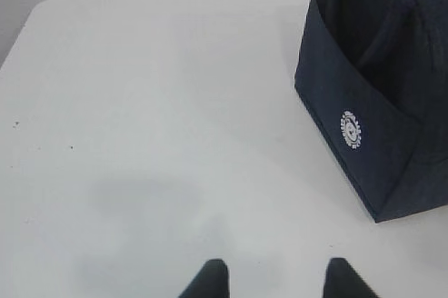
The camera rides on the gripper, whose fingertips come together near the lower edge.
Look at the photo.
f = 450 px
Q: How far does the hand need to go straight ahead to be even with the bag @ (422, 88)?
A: about 20.9 centimeters
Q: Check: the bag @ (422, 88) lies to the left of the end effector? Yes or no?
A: no
